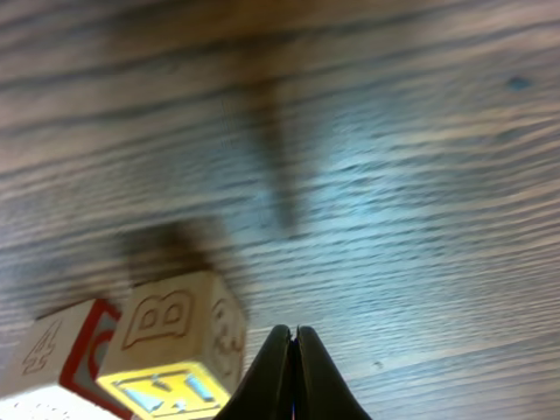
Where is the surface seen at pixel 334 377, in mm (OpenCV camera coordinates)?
(10, 29, 66)

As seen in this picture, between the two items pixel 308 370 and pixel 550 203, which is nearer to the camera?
pixel 308 370

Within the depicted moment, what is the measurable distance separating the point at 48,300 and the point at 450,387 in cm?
16.2

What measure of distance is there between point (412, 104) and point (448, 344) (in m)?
0.101

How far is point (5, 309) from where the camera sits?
0.427 feet

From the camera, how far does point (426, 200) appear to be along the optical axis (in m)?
0.098

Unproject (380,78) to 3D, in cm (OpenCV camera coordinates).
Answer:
(2.1, -2.7, 7.8)

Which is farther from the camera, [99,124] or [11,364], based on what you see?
[11,364]

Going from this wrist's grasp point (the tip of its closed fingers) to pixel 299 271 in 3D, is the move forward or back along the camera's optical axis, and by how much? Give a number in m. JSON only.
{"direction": "forward", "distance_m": 0.021}

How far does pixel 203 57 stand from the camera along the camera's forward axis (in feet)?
0.251

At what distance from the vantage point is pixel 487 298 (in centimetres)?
12.3

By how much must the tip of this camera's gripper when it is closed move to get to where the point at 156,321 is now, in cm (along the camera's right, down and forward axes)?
(-3.7, -0.4, 1.0)

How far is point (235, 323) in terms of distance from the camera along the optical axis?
118 mm

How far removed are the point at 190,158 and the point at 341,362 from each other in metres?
0.103

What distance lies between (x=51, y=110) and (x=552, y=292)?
0.502 ft

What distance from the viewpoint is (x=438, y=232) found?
105 millimetres

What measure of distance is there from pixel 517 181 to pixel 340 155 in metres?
0.046

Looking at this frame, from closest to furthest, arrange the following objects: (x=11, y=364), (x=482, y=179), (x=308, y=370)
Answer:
(x=308, y=370) → (x=482, y=179) → (x=11, y=364)

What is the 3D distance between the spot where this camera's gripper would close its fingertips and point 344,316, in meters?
0.040

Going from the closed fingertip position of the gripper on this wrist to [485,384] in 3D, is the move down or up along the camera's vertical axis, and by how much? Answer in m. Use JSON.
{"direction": "down", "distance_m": 0.041}

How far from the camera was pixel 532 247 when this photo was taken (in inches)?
4.27

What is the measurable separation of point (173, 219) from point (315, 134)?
4.5cm

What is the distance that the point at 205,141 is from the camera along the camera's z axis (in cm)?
8.8

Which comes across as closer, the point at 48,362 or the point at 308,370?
the point at 308,370

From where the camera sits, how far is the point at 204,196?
0.324 ft

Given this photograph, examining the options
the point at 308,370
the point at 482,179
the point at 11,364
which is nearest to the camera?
the point at 308,370

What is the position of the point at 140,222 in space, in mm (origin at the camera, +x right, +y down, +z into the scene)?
(-38, 3, 105)
